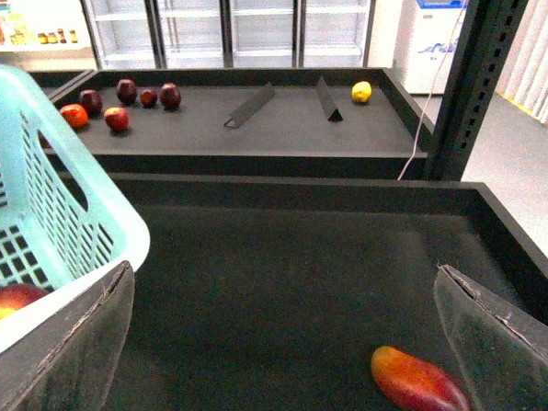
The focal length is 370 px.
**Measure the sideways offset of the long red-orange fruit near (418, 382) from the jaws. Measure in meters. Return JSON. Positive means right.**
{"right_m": 0.189}

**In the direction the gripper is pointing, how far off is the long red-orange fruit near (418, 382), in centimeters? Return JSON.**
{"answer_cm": 18.9}

